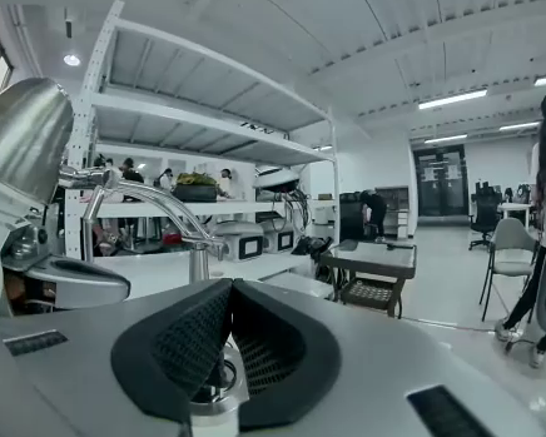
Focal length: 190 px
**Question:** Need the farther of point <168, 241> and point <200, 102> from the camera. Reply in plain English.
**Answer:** Probably point <168, 241>.

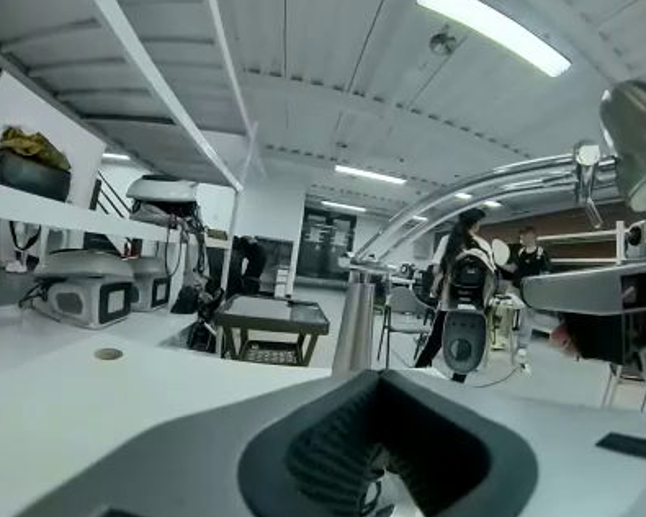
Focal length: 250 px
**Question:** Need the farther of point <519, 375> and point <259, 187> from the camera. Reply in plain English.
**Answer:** Probably point <259, 187>.

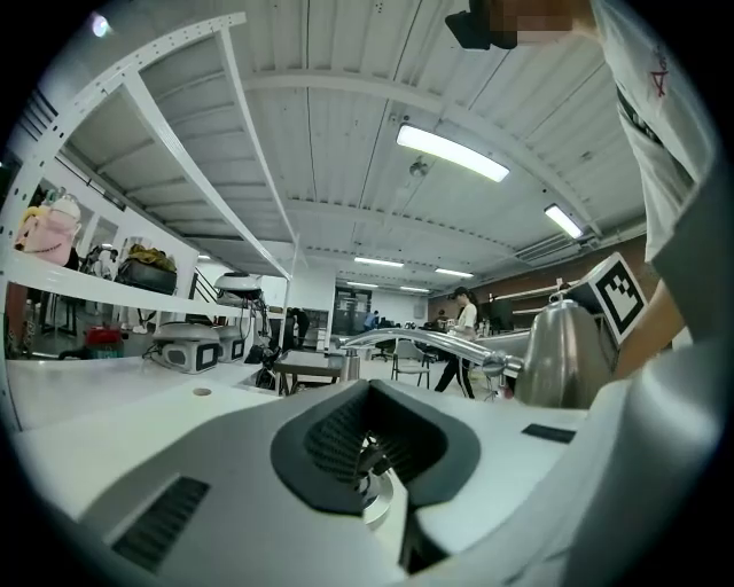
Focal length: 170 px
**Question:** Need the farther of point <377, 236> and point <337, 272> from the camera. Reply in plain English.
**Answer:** Probably point <337, 272>.

